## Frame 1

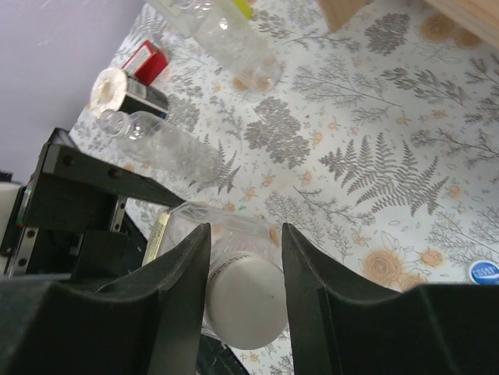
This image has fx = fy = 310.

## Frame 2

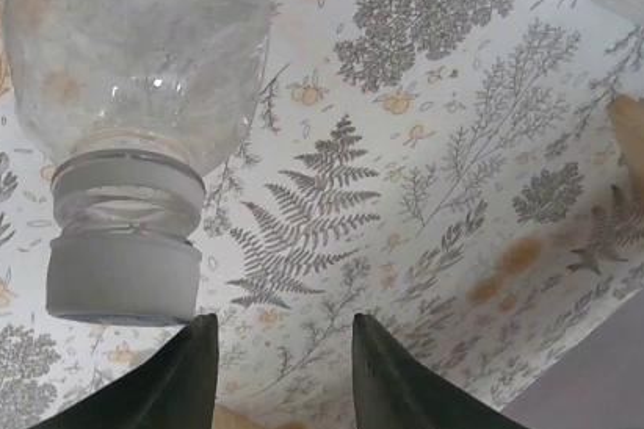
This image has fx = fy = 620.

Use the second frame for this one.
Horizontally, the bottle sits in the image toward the left.
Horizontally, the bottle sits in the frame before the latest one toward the left.
